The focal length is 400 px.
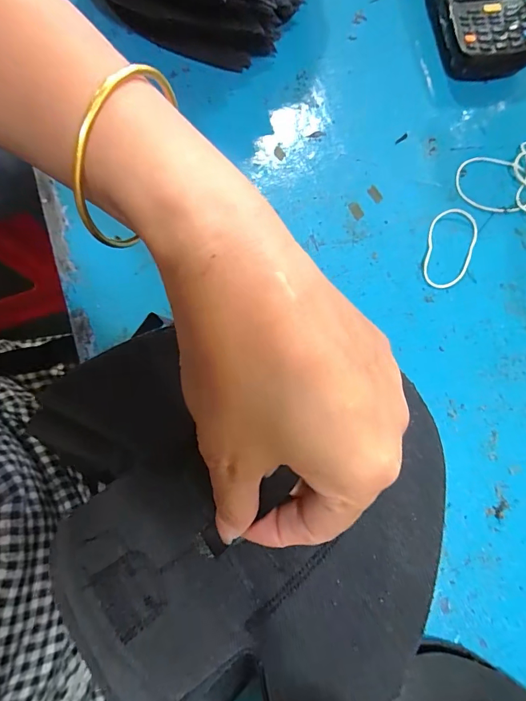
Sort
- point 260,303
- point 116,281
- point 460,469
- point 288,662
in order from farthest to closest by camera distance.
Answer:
1. point 116,281
2. point 460,469
3. point 288,662
4. point 260,303

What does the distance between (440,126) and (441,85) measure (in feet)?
0.13

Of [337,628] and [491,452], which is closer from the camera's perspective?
[337,628]

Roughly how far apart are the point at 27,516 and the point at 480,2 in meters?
0.52

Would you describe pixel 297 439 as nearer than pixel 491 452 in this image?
Yes

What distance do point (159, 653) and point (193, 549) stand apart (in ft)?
0.13

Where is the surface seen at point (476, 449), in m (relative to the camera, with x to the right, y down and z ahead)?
(0.143, 0.066, 0.263)

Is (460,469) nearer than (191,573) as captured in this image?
No

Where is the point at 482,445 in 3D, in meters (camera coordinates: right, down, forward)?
(0.148, 0.064, 0.263)

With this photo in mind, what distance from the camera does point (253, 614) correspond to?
168mm

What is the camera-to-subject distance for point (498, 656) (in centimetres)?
23.5

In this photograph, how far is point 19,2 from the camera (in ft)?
0.44

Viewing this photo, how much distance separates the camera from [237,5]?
0.939 ft

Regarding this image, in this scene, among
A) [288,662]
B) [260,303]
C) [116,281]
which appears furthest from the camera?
[116,281]

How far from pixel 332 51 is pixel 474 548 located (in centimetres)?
40.0

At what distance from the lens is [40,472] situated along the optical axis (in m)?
0.32

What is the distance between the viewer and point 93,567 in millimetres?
176

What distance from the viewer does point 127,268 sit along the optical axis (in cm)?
30.1

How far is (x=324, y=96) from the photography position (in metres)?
0.33

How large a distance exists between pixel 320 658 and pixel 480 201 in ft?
1.03

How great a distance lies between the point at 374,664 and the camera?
0.16 meters

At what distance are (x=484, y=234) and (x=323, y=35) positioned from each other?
221mm

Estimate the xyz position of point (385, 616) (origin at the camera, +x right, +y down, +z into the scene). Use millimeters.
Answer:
(51, 110, 164)
